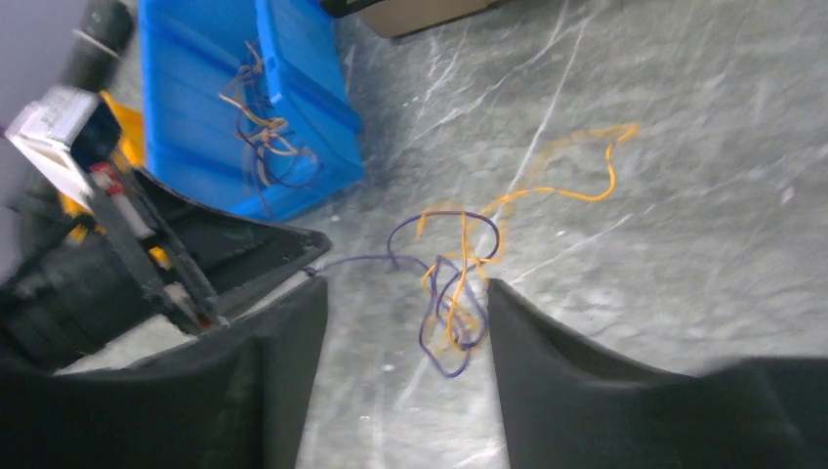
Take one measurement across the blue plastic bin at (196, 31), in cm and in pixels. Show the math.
Real size ≈ 17.4 cm
Opposite edges: (145, 113), (346, 102)
Size in the image = √((346 − 145)² + (113 − 102)²) = 201 px
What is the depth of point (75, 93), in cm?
24.7
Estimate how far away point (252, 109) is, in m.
0.47
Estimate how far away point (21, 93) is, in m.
0.62
